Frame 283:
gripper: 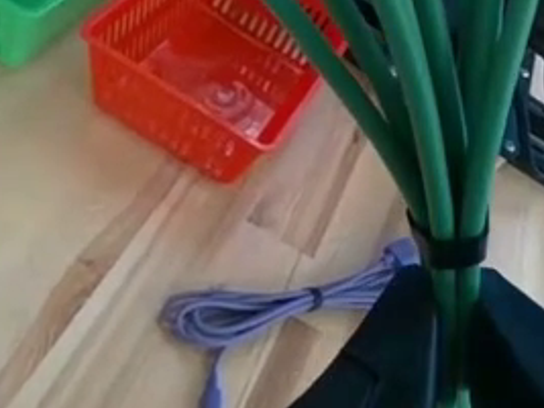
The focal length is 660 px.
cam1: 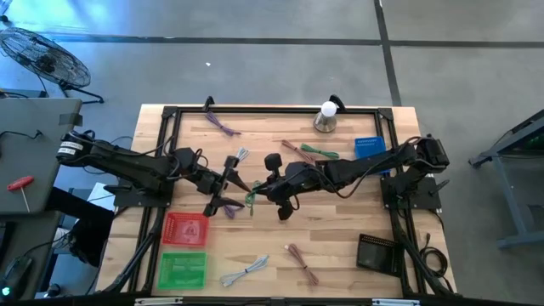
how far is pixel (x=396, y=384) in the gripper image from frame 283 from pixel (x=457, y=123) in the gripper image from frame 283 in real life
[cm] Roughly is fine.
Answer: Roughly 4 cm.
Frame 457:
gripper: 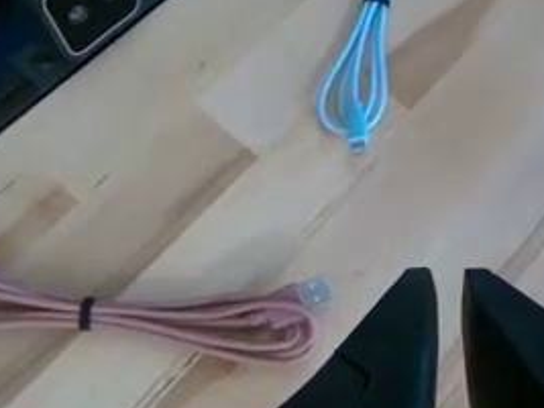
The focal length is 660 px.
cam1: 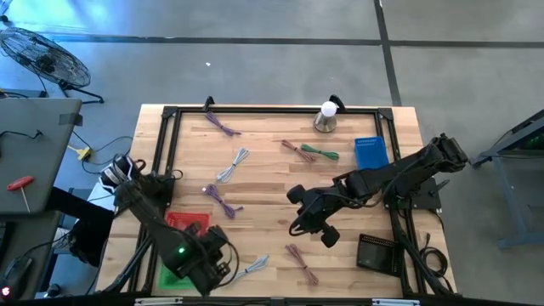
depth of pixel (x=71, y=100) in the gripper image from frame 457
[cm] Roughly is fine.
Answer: Roughly 33 cm.
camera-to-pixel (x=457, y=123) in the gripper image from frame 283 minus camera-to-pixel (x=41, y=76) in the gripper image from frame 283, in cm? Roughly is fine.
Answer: Roughly -31 cm.
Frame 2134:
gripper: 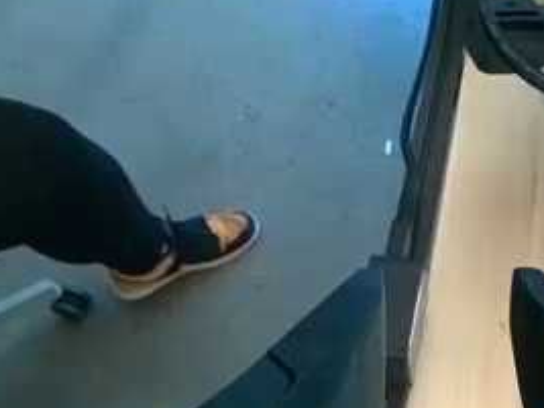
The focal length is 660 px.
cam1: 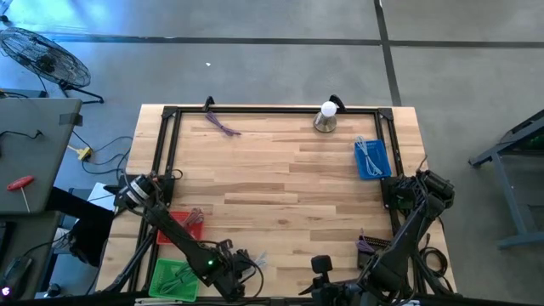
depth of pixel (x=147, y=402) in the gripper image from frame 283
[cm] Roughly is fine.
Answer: Roughly 31 cm.
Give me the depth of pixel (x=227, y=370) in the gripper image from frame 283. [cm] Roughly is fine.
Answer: Roughly 33 cm.
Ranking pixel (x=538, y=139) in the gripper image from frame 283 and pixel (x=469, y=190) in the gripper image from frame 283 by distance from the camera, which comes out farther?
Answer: Pixel (x=538, y=139) in the gripper image from frame 283.
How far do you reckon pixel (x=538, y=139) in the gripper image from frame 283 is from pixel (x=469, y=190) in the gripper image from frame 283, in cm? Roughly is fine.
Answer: Roughly 47 cm.
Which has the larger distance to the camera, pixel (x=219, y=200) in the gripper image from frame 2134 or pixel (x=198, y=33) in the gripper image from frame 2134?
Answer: Pixel (x=198, y=33) in the gripper image from frame 2134.
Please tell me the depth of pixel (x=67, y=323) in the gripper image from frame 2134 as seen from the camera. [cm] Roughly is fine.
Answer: Roughly 127 cm.
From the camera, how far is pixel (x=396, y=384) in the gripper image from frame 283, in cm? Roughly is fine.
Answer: Roughly 7 cm.
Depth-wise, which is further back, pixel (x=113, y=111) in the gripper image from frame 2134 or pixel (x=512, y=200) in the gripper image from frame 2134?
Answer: Pixel (x=113, y=111) in the gripper image from frame 2134.
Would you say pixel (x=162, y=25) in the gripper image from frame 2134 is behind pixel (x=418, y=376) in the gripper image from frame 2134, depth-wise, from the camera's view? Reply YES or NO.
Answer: YES.
